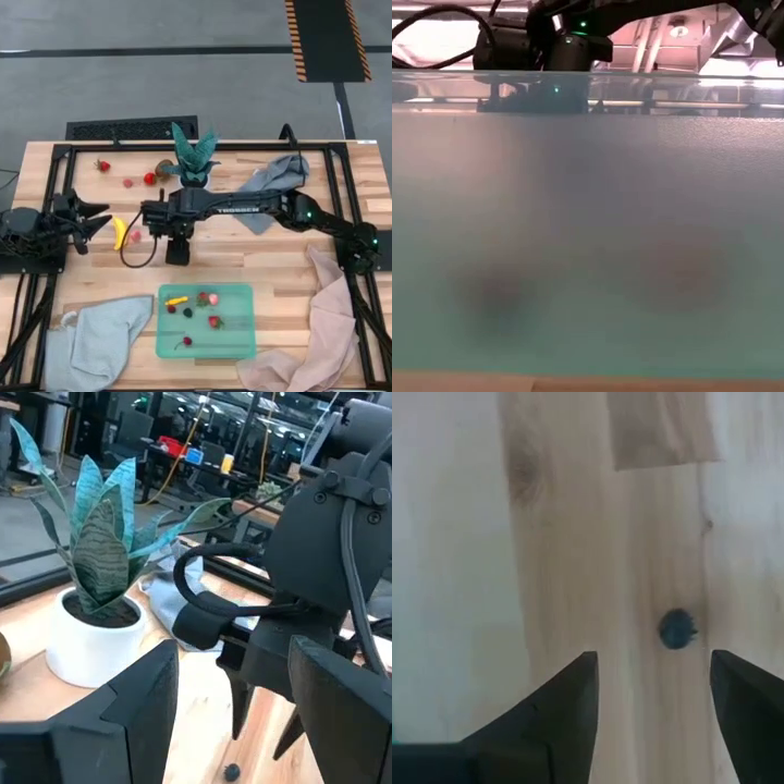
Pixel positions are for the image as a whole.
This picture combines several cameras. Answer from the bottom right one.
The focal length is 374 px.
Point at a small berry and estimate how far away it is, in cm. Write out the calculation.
Position in the image: (676, 628)
Edge pixels: (670, 610), (683, 648)
Size in pixels = sqrt((683 - 670)^2 + (648 - 610)^2) = 40 px
Physical size ≈ 1.7 cm
Distance = focal length * physical size / size in pixels = 374 * 1.7 / 40 = 15.9 cm
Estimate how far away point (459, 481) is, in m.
0.152
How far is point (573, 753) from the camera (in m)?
0.072
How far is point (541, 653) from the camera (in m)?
0.161
